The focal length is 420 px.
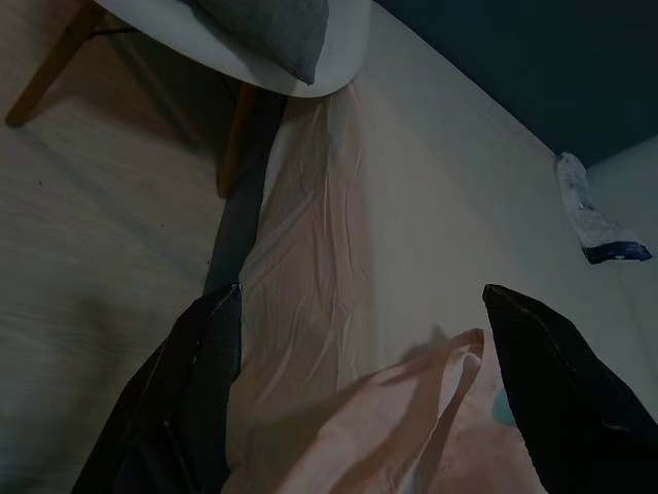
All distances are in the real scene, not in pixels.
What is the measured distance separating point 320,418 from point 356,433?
35mm

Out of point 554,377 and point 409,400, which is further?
point 409,400

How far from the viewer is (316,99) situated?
65.2 cm

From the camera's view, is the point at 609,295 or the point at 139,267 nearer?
the point at 139,267

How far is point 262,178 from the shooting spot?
752mm

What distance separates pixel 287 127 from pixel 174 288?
1.185ft

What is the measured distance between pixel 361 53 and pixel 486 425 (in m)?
0.506

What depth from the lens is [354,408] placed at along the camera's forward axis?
1.171 feet

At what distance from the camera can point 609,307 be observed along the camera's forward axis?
35.20 inches

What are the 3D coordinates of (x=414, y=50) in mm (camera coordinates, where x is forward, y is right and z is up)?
(800, 168, 371)

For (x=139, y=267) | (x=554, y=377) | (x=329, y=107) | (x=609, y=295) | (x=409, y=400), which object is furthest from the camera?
(x=609, y=295)

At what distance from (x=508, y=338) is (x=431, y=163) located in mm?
563

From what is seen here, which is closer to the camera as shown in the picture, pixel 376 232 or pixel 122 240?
pixel 376 232

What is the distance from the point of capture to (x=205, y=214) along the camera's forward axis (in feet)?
2.869

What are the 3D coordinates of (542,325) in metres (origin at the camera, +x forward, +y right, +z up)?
(0.087, 0.045, -0.017)

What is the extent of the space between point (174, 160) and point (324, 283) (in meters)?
0.567

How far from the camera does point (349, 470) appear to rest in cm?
32.9

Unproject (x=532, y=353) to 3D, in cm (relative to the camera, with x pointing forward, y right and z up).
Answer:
(8.9, 4.4, -2.3)

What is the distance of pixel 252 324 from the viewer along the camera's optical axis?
51.2 cm

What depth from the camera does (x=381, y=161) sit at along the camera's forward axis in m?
0.546

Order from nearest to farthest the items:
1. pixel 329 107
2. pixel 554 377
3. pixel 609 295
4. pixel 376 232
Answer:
pixel 554 377 → pixel 376 232 → pixel 329 107 → pixel 609 295

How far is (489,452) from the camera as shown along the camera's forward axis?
0.336 meters

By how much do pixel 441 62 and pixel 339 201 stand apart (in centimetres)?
52.3
